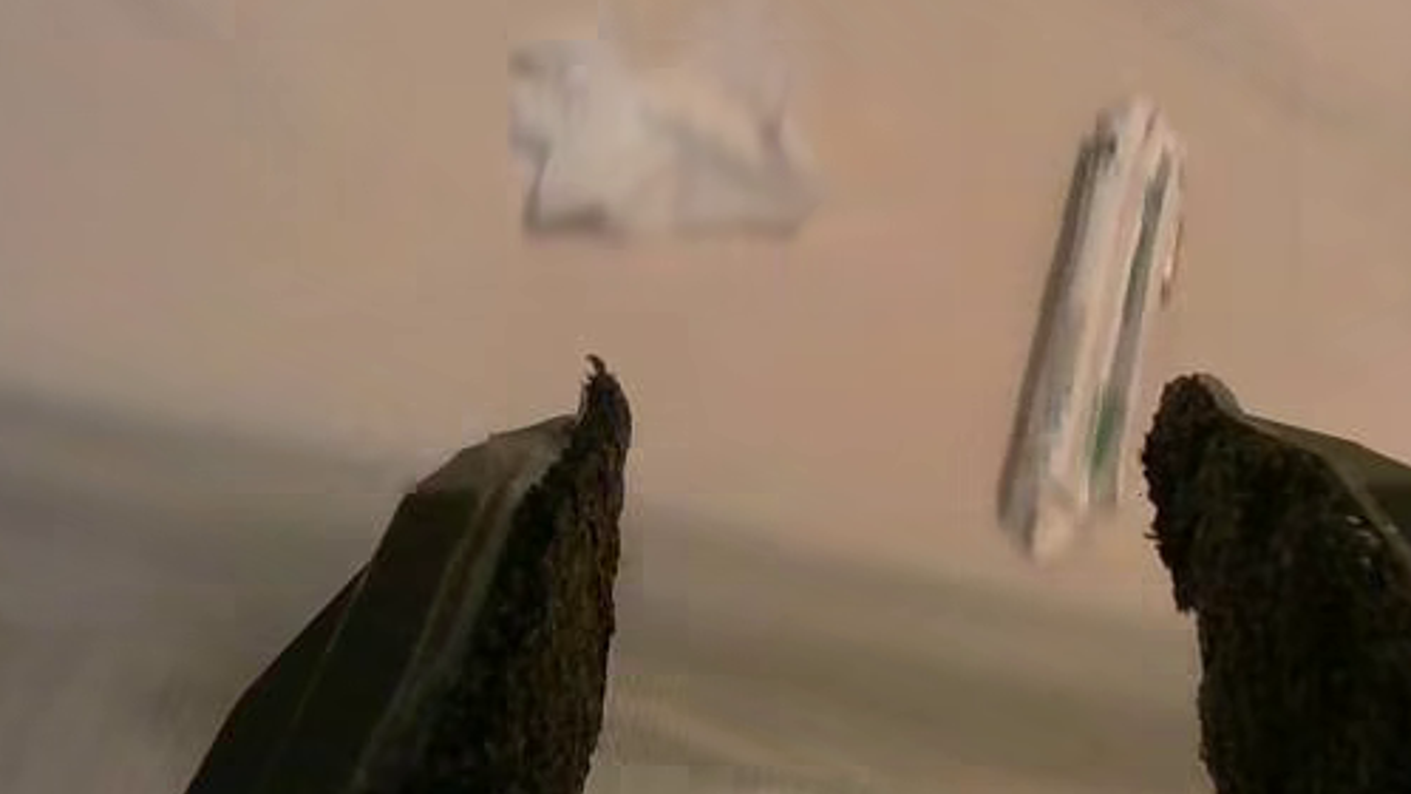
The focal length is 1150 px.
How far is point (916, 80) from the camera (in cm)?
33.2
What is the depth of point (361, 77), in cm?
31.6
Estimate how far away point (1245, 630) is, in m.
0.086
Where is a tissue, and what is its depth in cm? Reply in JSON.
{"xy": [653, 146], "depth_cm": 31.3}
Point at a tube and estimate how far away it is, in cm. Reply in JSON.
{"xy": [1095, 321], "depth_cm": 30.7}
